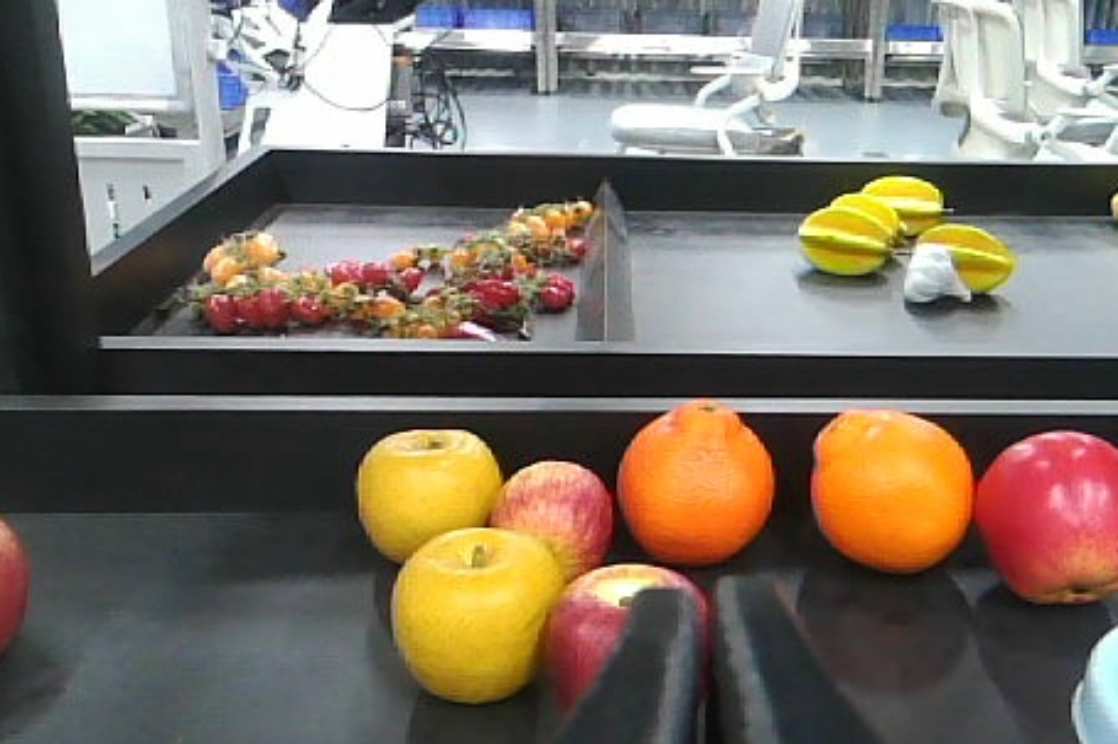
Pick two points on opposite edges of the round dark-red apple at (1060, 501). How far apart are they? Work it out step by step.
True span: about 9.1 cm
Opposite edges: (1032, 435), (1100, 596)
Span in pixels = sqrt((1100 - 1032)^2 + (596 - 435)^2) = 175 px
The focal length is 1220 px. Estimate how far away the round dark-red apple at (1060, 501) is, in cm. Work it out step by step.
Distance from the camera = focal length * true span / span in pixels = 1220 * 9.1 / 175 = 63.4 cm
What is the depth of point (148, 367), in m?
0.822
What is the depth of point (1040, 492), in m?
0.653
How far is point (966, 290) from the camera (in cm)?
119.2
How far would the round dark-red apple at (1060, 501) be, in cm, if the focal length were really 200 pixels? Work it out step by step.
Distance from the camera = focal length * true span / span in pixels = 200 * 9.1 / 175 = 10.4 cm
